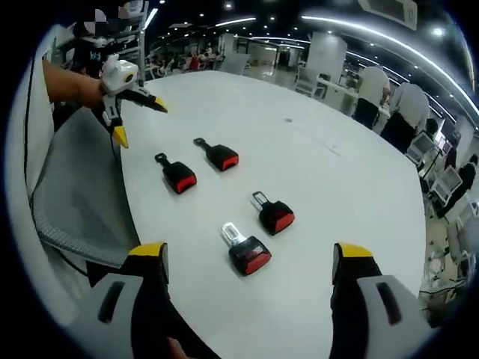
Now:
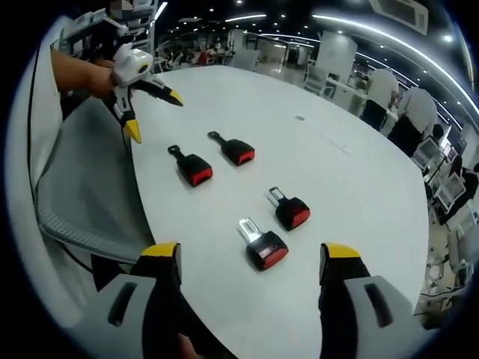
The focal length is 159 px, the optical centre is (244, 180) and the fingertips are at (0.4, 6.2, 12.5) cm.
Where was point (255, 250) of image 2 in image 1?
[237, 255]
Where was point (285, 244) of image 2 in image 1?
[267, 249]
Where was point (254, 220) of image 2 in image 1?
[237, 225]
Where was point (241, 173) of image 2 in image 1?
[225, 178]
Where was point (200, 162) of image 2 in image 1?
[185, 169]
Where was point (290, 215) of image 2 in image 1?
[273, 219]
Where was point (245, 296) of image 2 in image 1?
[229, 300]
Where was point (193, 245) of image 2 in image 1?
[179, 250]
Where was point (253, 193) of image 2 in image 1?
[236, 198]
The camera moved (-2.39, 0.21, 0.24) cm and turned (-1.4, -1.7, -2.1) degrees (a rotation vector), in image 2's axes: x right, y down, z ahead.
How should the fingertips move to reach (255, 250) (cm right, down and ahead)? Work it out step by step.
Same point in image 1: (237, 255)
Lens distortion: too large to triangulate
Depth ≈ 21.2 cm
Right of the camera ≈ 1.6 cm
Down from the camera ≈ 10.0 cm
From the fingertips = (right, down, depth) - fingertips = (1.6, 10.0, 21.2) - (0.4, 6.2, 12.5) = (1.2, 3.8, 8.7) cm
If I closed now, would that point be between the fingertips? no
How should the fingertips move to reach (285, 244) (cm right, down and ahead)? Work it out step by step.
Same point in image 1: (267, 249)
Lens distortion: too large to triangulate
Depth ≈ 22.3 cm
Right of the camera ≈ 6.2 cm
Down from the camera ≈ 9.8 cm
From the fingertips = (right, down, depth) - fingertips = (6.2, 9.8, 22.3) - (0.4, 6.2, 12.5) = (5.8, 3.6, 9.8) cm
If I closed now, would that point be between the fingertips? no
